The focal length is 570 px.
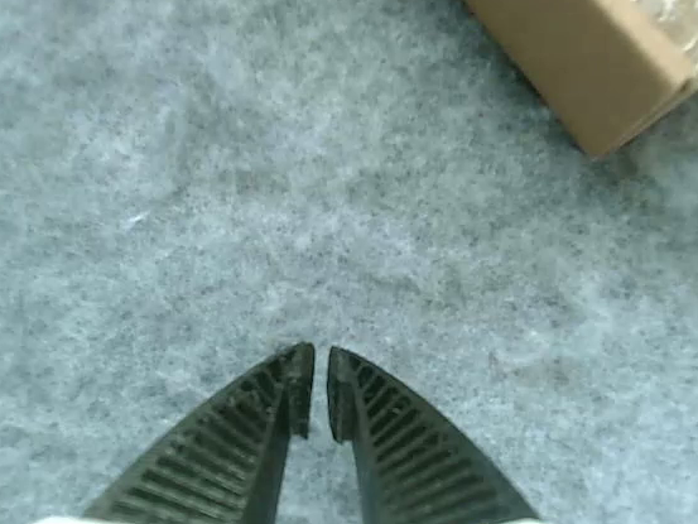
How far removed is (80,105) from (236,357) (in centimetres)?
7.7

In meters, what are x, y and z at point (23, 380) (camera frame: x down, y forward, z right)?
(0.029, 0.141, -0.079)

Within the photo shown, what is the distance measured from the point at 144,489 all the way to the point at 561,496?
9.3 centimetres

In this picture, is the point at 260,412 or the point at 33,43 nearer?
the point at 260,412

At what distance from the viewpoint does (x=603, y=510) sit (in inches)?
5.12

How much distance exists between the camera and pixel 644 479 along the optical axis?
0.130 m

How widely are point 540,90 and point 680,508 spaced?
102 millimetres

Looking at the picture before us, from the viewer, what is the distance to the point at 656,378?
13.3 cm

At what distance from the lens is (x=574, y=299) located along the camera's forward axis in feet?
0.448

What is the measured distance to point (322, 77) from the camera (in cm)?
14.6

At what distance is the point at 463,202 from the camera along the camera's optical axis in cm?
14.1

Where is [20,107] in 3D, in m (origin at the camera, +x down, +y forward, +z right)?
(-0.040, 0.150, -0.085)

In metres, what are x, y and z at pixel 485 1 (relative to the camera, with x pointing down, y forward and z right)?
(-0.062, 0.134, 0.032)

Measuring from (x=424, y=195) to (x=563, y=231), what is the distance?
35 millimetres

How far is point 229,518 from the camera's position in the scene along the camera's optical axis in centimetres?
8.1

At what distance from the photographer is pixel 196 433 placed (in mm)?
97

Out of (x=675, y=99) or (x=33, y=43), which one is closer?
(x=675, y=99)

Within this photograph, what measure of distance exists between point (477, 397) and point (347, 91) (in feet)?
0.271

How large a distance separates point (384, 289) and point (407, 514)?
64 mm

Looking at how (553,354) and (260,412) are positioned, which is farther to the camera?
(553,354)

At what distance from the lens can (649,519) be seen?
0.424 feet
